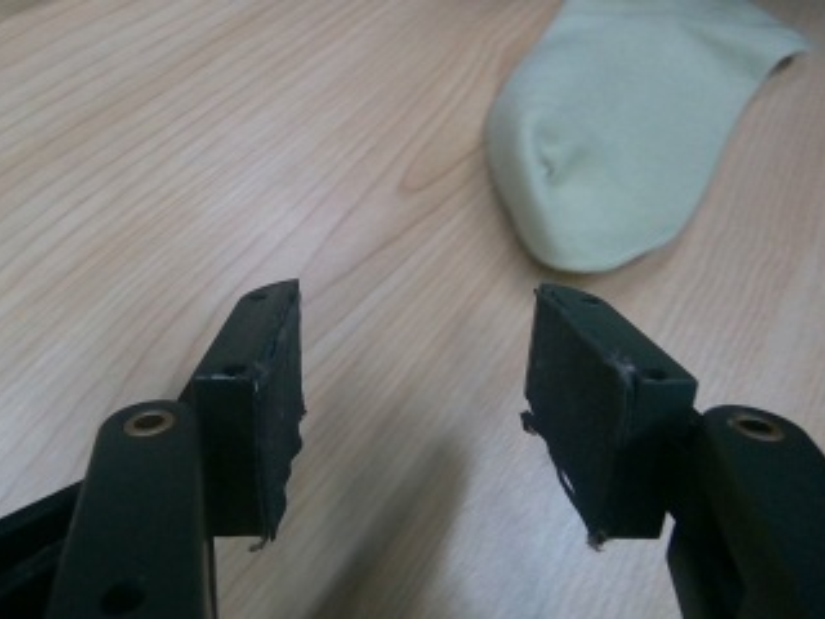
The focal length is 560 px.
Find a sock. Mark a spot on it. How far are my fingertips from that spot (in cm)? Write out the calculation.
Where the fingertips would meet: at (413, 347), depth ≈ 11.4 cm
Sock: at (630, 88), depth ≈ 18.5 cm
Ahead = object depth − fingertip depth = 18.5 − 11.4 = 7.1 cm
Right of the fingertips ≈ 7.8 cm
Down from the fingertips ≈ -8.1 cm
Straight-line distance = √(ahead² + right² + down²) = √(7.1² + 7.8² + (-8.1)²) = 13.3 cm
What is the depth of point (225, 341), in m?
0.078
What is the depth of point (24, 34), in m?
0.164
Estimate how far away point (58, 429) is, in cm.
11.0
